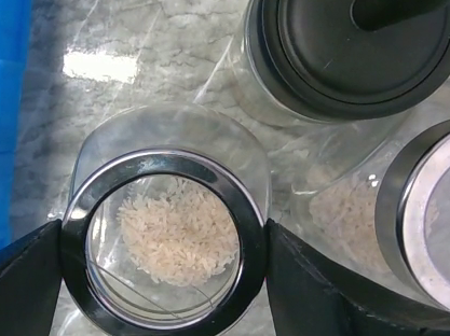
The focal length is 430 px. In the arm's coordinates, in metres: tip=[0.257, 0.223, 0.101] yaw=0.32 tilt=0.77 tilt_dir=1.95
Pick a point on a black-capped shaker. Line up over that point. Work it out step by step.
Black-capped shaker: pixel (358, 15)
Going straight down, the gripper lands at: (180, 196)
Error right in the picture ≈ 0.057 m
Error up in the picture ≈ 0.068 m
Picture right, in the arm's axes = (cos(yaw), sin(yaw)) = (cos(0.32), sin(0.32)) = (0.949, 0.315)
Picture up, in the arm's axes = (-sin(yaw), cos(yaw)) = (-0.315, 0.949)
Move = error right * picture right + error up * picture up = 0.057 * (0.949, 0.315) + 0.068 * (-0.315, 0.949) = (0.033, 0.082) m
New position = tip + move = (0.257, 0.223) + (0.033, 0.082) = (0.290, 0.305) m
Distance to move = sqrt(0.033^2 + 0.082^2) = 0.088 m
Lined up already (within 0.02 m)? 0.088 >= 0.02, so no
